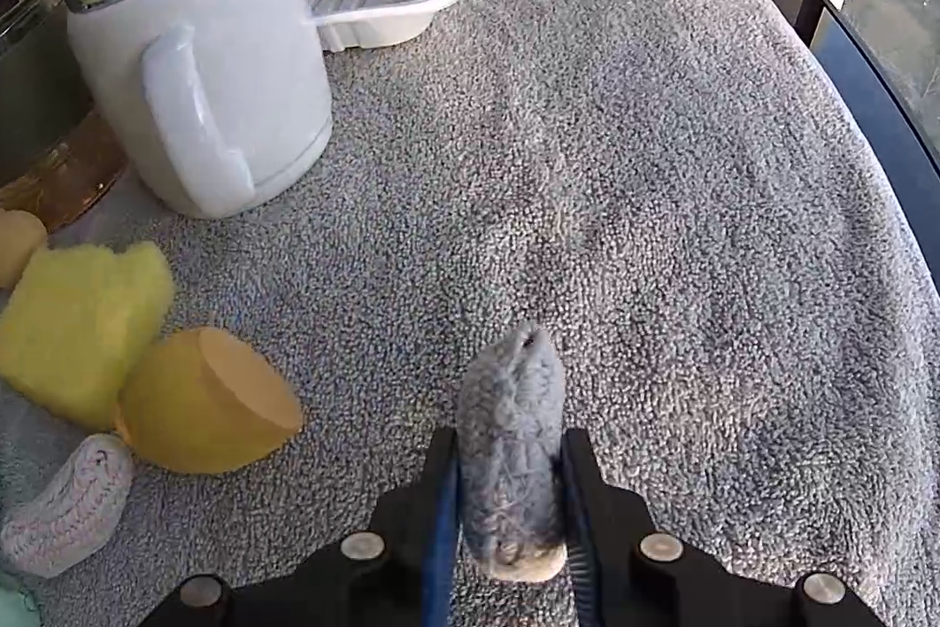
> A point further along the ray from the grey roll near (512, 457) past the pale roll near (65, 506) lies on which side of the pale roll near (65, 506), right or left?
left
> Taking horizontal pixel position as a number rising toward the right, does the pale roll near (65, 506) score lower than the grey roll near (512, 457)?
yes
